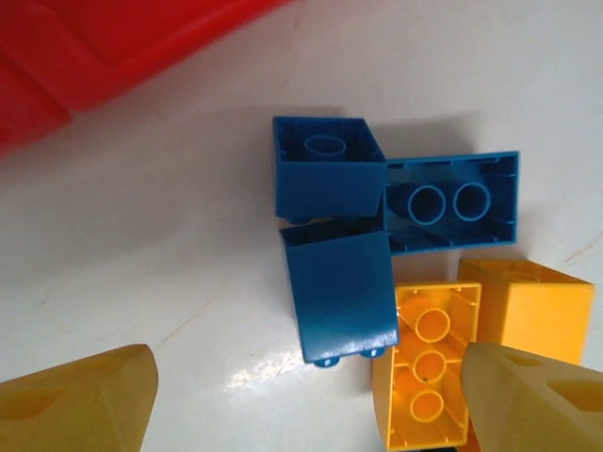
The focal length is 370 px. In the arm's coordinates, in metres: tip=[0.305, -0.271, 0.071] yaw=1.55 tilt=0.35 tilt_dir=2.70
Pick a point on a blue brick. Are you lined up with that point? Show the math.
Blue brick: at (339, 293)
Where the gripper would land: (298, 330)
Error right in the image ≈ 0.013 m
Error up in the image ≈ 0.011 m
Image right, in the arm's axes = (cos(yaw), sin(yaw)) = (cos(1.55), sin(1.55)) = (0.021, 1.000)
Image up, in the arm's axes = (-sin(yaw), cos(yaw)) = (-1.000, 0.021)
Move = error right * image right + error up * image up = 0.013 * (0.021, 1.000) + 0.011 * (-1.000, 0.021) = (-0.011, 0.013) m
Target = tip + move = (0.305, -0.271) + (-0.011, 0.013) = (0.294, -0.258) m
Distance to move = sqrt((-0.011)^2 + 0.013^2) = 0.017 m
Lined up (within 0.02 m)? 0.017 < 0.02, so yes
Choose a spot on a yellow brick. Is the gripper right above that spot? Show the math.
Yellow brick: at (426, 375)
Where the gripper would land: (298, 330)
Error right in the image ≈ 0.048 m
Error up in the image ≈ -0.025 m
Image right, in the arm's axes = (cos(yaw), sin(yaw)) = (cos(1.55), sin(1.55)) = (0.021, 1.000)
Image up, in the arm's axes = (-sin(yaw), cos(yaw)) = (-1.000, 0.021)
Move = error right * image right + error up * image up = 0.048 * (0.021, 1.000) + (-0.025) * (-1.000, 0.021) = (0.026, 0.047) m
Target = tip + move = (0.305, -0.271) + (0.026, 0.047) = (0.331, -0.224) m
Distance to move = sqrt(0.026^2 + 0.047^2) = 0.054 m
Lined up (within 0.02 m)? 0.054 >= 0.02, so no
